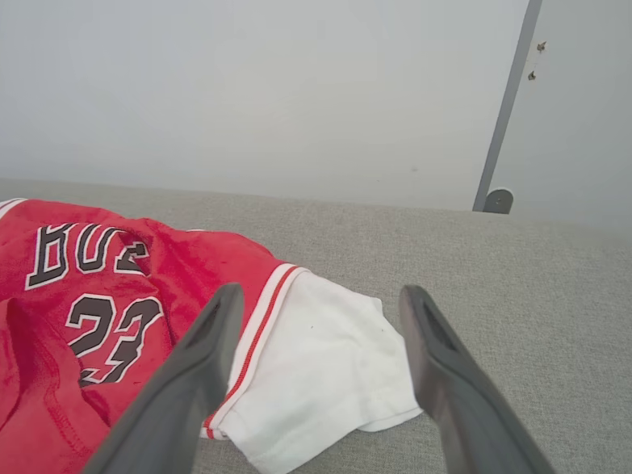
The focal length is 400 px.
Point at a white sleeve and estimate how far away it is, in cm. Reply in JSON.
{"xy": [329, 389], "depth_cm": 23.1}
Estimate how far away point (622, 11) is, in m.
0.512
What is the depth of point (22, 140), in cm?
66.9
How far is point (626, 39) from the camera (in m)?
0.531
